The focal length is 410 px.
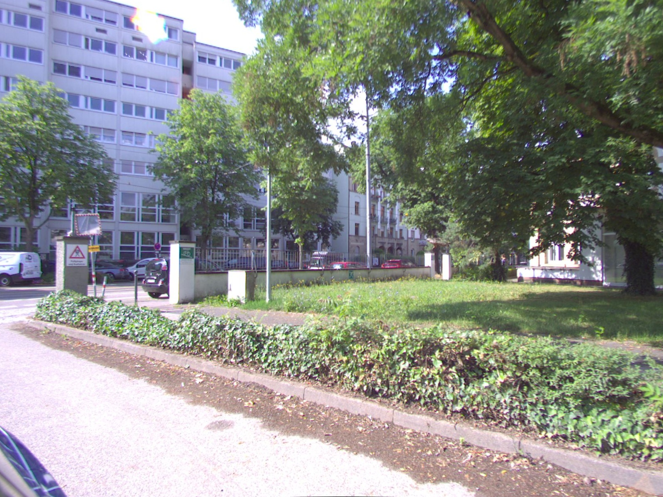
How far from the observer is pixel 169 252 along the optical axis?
41622 mm

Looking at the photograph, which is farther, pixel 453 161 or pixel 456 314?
pixel 453 161

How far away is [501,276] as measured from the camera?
70.3ft

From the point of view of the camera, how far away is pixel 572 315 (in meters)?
7.89

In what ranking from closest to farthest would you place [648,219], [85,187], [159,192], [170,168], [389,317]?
1. [389,317]
2. [648,219]
3. [85,187]
4. [170,168]
5. [159,192]

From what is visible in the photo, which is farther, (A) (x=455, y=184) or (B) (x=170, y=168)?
(B) (x=170, y=168)

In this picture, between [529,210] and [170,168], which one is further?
[170,168]

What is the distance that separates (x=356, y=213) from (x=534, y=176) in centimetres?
5527

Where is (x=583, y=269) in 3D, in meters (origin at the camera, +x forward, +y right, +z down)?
(21.30, 13.27, 1.10)

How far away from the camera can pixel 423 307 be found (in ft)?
32.9

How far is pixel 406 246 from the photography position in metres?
74.6

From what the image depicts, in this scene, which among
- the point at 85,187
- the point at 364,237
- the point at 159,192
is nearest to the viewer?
the point at 85,187

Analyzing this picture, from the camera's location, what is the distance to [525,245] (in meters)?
10.5

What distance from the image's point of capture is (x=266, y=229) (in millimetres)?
52095

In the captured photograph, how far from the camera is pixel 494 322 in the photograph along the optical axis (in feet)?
25.9

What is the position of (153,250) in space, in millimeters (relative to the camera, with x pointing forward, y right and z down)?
(40980, -17262, 204)

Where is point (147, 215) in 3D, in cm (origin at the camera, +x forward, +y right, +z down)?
(4490, -1959, -347)

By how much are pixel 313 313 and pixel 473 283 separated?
14197mm

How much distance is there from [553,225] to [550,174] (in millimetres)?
1347

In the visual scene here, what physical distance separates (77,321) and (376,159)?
5.99 m

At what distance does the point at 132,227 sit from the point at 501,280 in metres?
33.9

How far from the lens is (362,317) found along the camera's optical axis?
9.02m

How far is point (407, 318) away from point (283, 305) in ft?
13.7
